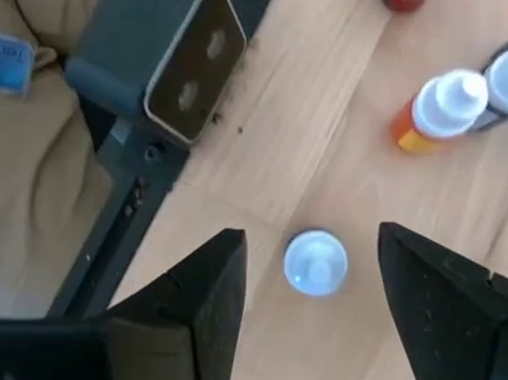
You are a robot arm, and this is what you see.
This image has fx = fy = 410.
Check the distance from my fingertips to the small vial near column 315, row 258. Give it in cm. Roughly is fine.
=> 2
